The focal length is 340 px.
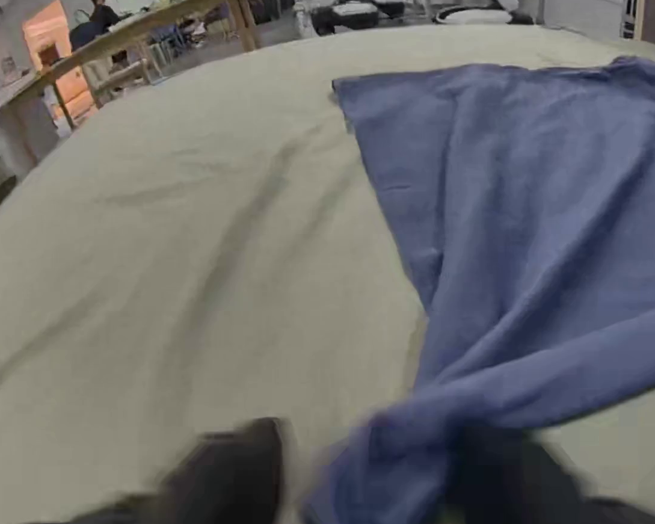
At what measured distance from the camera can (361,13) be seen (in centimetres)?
289.6

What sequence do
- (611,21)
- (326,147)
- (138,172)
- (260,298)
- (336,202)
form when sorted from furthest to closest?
(611,21) → (138,172) → (326,147) → (336,202) → (260,298)

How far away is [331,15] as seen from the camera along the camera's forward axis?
2904 mm

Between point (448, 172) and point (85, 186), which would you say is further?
point (85, 186)

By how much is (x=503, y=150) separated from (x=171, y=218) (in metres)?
0.281

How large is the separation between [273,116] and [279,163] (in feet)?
0.451

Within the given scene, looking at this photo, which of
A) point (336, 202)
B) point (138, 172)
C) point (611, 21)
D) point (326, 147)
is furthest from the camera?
point (611, 21)

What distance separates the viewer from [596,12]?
164.6 cm

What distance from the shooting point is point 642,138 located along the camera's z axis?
22.7 cm

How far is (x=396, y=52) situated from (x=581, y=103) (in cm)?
38.2

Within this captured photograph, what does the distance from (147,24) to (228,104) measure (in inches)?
57.16

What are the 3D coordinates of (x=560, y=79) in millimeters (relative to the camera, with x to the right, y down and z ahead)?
(299, -247, 337)

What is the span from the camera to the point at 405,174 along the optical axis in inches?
9.66

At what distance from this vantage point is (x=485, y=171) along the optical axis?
0.229m

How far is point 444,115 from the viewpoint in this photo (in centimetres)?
29.8

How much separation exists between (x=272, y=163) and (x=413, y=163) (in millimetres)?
123

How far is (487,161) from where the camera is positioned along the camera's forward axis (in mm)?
238

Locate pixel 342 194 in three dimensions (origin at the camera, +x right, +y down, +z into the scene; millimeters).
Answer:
(10, -49, 241)

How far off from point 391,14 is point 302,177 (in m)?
4.803

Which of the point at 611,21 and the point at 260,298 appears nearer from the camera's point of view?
the point at 260,298

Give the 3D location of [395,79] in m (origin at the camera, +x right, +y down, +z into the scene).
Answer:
(0.075, -0.217, 0.362)

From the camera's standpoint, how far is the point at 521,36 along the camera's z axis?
0.627 metres

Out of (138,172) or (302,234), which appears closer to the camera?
(302,234)
